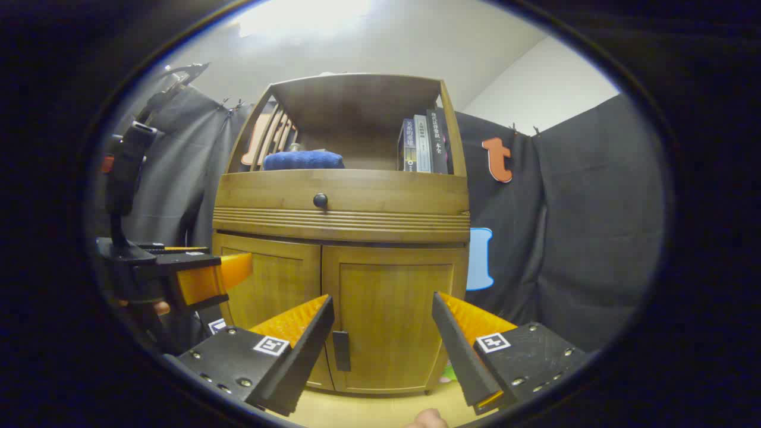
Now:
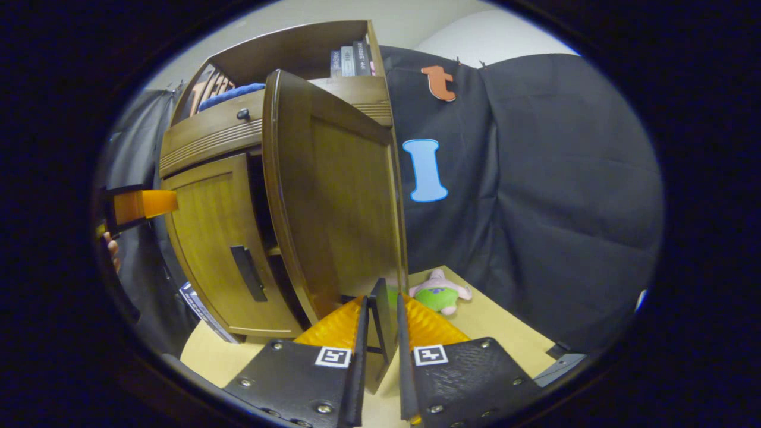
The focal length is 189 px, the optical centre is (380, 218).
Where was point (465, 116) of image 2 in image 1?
[519, 198]
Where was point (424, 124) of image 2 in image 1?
[482, 209]
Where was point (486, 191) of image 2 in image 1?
[528, 277]
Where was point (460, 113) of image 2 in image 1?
[515, 196]
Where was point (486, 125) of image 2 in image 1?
[537, 207]
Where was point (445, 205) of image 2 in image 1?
[489, 291]
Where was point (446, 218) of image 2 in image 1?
[489, 303]
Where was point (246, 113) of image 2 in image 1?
[324, 199]
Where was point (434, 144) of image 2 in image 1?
[488, 233]
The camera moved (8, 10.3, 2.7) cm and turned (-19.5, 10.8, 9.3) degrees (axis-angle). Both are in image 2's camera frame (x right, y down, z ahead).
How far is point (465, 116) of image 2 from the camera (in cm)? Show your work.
Match in image 1: (519, 198)
Lens distortion: too large to triangulate
Depth by eye ~ 77.0 cm
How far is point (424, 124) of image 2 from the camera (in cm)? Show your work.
Match in image 1: (482, 209)
Lens distortion: too large to triangulate
Depth by eye ~ 74.3 cm
